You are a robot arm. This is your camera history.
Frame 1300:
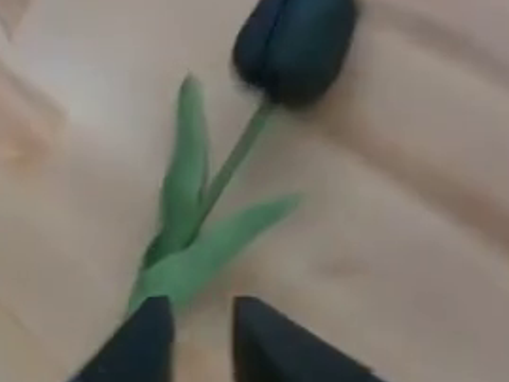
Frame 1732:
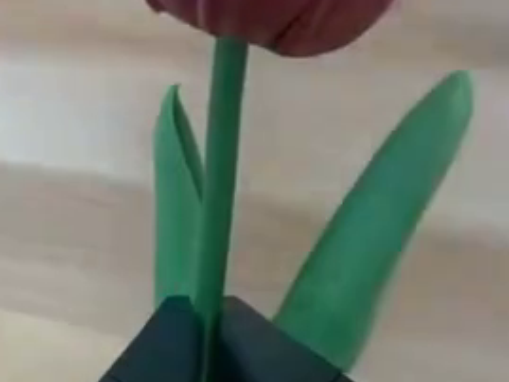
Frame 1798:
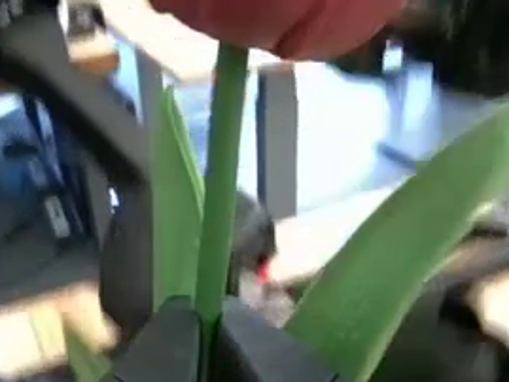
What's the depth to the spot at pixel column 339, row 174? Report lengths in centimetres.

256

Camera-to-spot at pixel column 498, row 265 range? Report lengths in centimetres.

65

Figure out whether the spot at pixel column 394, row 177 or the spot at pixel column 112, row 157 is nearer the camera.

spot at pixel column 112, row 157

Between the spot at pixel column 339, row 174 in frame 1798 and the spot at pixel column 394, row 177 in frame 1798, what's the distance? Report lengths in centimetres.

21

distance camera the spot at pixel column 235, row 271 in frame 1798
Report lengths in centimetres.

46

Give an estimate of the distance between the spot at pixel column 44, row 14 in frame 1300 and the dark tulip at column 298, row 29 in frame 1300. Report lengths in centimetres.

13

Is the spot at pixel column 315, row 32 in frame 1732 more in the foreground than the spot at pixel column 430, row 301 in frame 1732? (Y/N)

Y

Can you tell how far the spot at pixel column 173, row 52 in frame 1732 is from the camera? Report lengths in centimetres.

15

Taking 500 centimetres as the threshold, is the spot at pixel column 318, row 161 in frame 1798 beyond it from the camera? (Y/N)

N

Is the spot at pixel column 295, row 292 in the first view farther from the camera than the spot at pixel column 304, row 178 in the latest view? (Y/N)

N

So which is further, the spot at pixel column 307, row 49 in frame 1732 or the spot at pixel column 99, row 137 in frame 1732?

spot at pixel column 99, row 137 in frame 1732

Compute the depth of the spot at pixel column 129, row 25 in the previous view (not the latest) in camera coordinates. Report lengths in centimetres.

15

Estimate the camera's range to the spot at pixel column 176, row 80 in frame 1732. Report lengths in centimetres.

15

